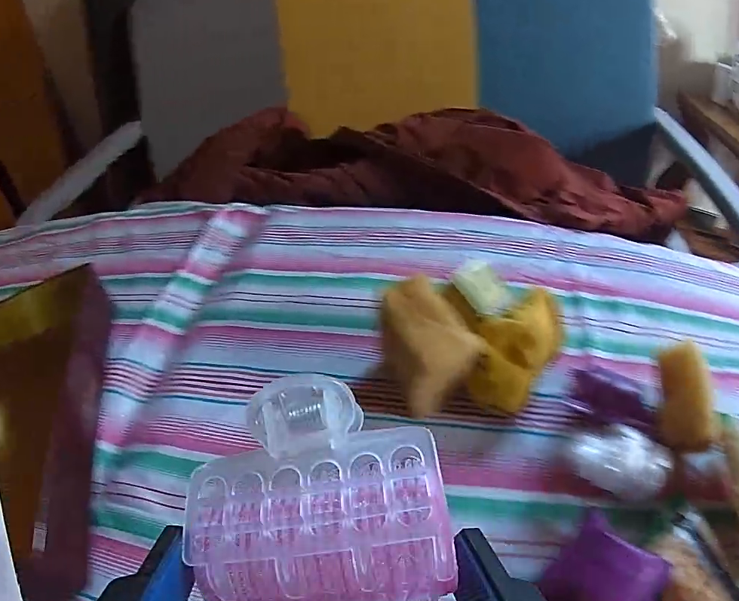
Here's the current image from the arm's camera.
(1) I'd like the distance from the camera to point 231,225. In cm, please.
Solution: 47.6 centimeters.
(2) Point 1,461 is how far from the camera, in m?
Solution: 0.267 meters from the camera.
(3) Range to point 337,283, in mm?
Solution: Maybe 381 millimeters.
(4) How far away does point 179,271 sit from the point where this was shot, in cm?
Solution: It's about 41.1 centimeters away.
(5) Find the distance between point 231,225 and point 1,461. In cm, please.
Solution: ~32.2 centimeters
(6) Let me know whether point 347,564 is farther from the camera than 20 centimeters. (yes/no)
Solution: no
